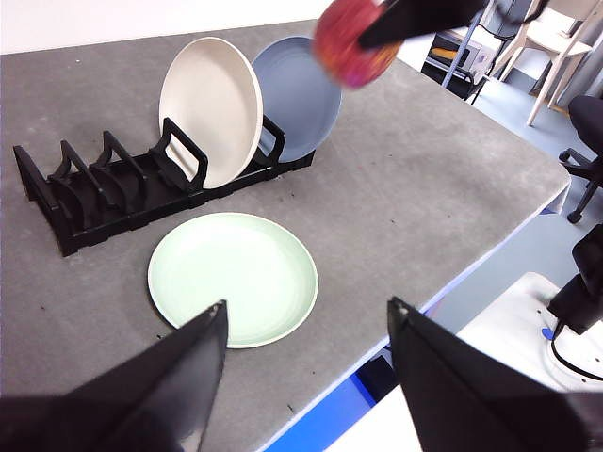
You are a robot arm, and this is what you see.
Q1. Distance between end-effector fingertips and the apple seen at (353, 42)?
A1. Distance from the fingertips to the apple seen at (353, 42): 8.9 inches.

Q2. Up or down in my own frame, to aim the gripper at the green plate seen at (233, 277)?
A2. It's down in the gripper's frame.

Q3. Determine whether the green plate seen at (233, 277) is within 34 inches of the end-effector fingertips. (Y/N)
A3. Y

